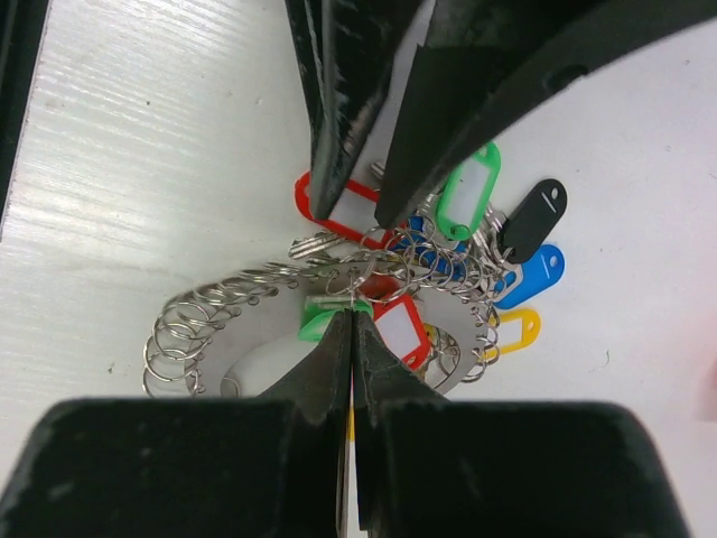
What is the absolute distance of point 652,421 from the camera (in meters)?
0.30

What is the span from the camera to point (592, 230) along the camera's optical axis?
0.764ft

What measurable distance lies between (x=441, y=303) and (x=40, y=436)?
6.61 inches

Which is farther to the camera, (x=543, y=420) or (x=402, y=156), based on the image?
(x=402, y=156)

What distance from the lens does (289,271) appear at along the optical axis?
0.17 metres

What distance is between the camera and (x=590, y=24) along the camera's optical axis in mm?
76

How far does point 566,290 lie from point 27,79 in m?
0.25

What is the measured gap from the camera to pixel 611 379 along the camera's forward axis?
10.65 inches

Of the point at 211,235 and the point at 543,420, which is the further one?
the point at 211,235

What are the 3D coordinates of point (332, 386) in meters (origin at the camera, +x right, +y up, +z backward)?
(-0.005, -0.022, -0.084)

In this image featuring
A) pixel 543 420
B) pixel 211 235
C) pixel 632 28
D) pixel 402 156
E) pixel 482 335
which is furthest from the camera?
pixel 482 335

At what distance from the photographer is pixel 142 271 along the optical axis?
0.16 m

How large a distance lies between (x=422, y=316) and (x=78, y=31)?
16.1 cm

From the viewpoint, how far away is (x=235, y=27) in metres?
0.15

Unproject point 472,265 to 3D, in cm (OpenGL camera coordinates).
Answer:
(5.2, 0.2, -19.9)

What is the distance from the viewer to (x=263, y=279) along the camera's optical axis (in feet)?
0.56

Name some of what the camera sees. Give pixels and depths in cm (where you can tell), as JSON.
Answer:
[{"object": "red-tagged key", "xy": [382, 286], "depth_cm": 17.7}, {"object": "small green-tagged key", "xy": [319, 319]}]

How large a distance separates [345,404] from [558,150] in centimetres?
18.9
